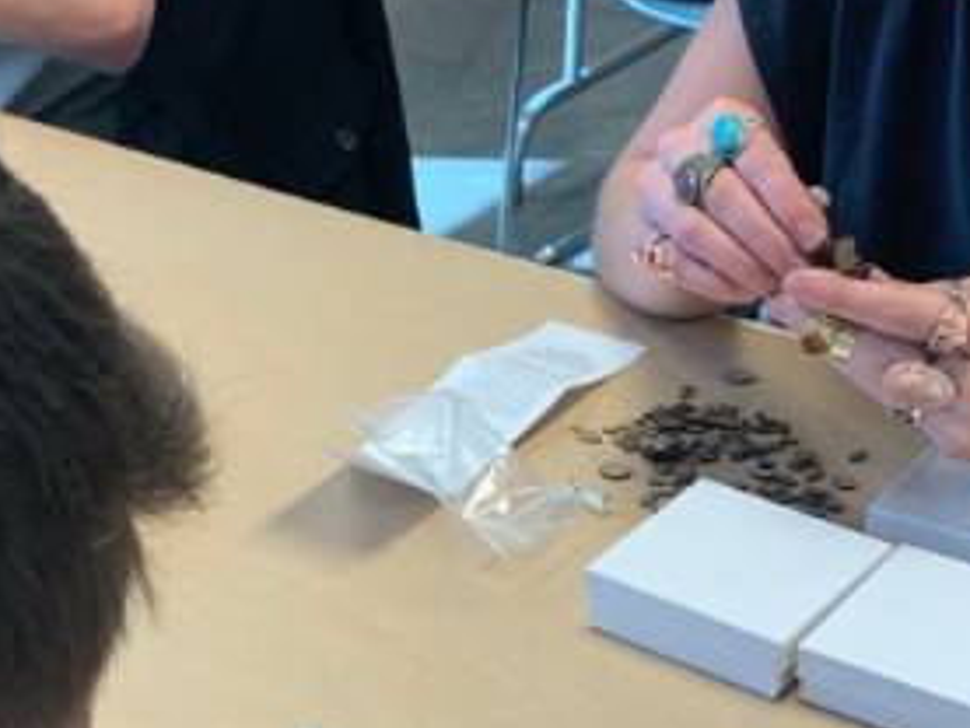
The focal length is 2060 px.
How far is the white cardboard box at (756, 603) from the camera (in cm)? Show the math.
Endpoints: (587, 617), (888, 548)
Real span ≈ 15.5 cm
Span in the image = √((888 - 587)² + (617 - 548)²) = 309 px
Depth = focal length · real span / span in the image = 2060 · 15.5 / 309 = 103.3 cm
